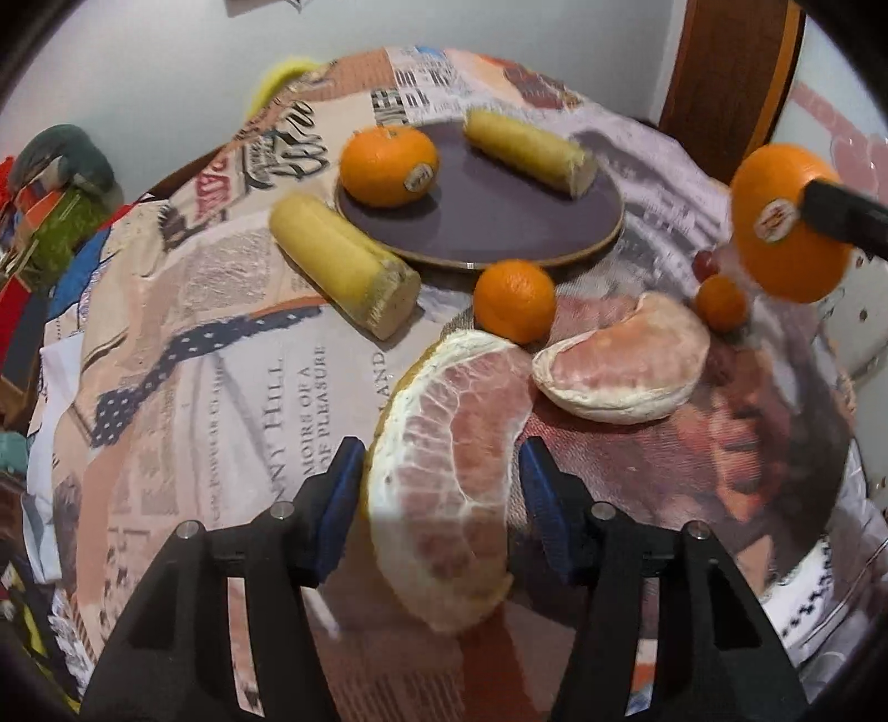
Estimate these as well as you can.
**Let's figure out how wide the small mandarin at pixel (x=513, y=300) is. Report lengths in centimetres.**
3.8 centimetres

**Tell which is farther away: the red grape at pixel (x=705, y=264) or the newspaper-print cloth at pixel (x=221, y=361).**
the red grape

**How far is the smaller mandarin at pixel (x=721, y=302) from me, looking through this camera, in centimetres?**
13.9 centimetres

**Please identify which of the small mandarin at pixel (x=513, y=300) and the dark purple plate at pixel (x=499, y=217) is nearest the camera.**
the small mandarin

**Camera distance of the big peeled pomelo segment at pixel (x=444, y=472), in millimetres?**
101 millimetres

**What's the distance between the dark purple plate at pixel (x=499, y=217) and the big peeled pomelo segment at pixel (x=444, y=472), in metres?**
0.161 metres

